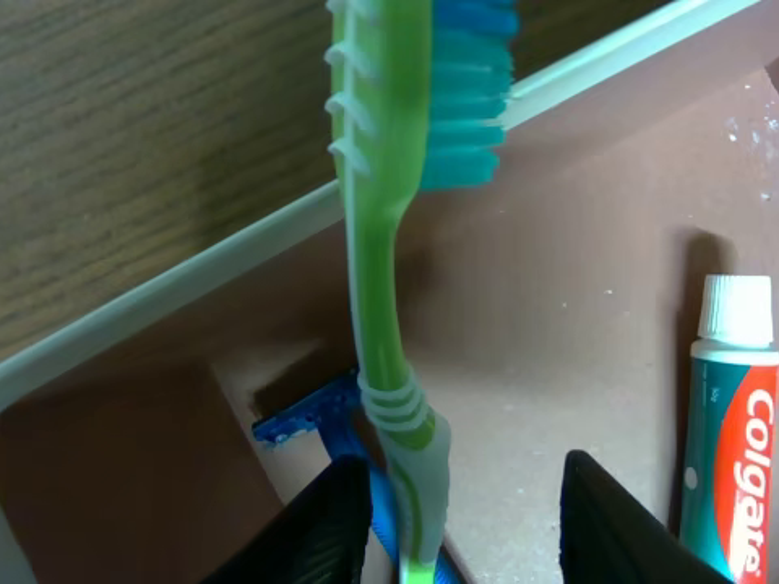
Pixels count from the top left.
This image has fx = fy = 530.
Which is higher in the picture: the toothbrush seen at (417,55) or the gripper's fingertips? The toothbrush seen at (417,55)
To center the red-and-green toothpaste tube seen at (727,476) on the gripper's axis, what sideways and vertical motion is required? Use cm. Right 7.1 centimetres, down 2.8 centimetres
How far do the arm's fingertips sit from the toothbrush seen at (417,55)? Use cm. 7.1 centimetres
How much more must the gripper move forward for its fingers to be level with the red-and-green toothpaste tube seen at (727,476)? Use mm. 29 millimetres
